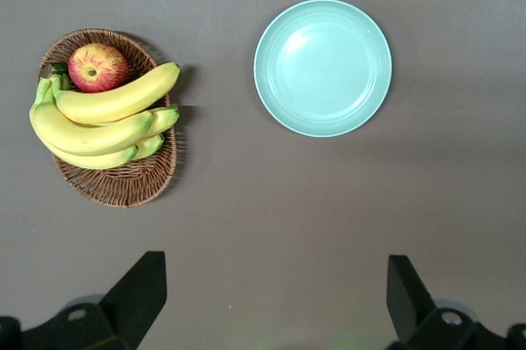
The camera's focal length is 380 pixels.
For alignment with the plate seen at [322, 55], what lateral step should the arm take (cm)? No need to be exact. 4 centimetres right
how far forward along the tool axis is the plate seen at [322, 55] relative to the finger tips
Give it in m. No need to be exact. About 0.41 metres
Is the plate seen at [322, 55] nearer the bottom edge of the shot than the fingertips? No
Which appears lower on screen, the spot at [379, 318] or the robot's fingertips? The spot at [379, 318]
